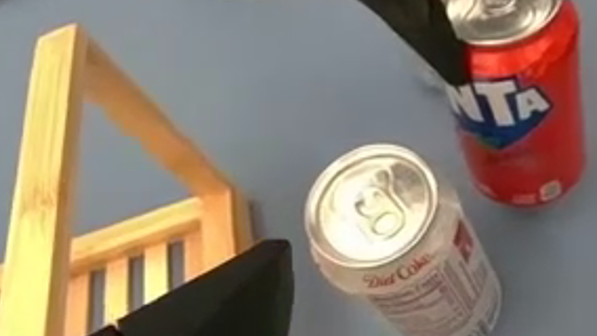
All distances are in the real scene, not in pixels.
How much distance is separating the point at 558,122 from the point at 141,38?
1.339 ft

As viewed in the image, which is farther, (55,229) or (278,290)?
(55,229)

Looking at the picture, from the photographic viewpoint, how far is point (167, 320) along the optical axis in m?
0.080

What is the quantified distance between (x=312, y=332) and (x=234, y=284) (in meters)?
0.322

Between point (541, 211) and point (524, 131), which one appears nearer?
point (524, 131)

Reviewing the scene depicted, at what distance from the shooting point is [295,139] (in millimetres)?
492

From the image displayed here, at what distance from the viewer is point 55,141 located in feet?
0.927

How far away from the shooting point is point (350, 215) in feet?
0.916

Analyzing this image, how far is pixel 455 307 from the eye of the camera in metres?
0.303

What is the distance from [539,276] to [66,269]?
0.240m

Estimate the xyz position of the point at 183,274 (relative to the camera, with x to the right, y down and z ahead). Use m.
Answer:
(-0.069, 0.066, 0.450)

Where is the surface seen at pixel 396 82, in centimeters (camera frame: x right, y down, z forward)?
(7.1, -6.1, 48.7)

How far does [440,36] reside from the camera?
26.5 centimetres

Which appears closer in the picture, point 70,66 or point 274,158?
point 70,66

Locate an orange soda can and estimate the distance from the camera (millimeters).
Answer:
(516, 99), 288 millimeters

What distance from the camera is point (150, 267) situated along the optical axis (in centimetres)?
45.3

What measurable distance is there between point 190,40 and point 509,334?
368mm

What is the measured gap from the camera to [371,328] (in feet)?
1.273
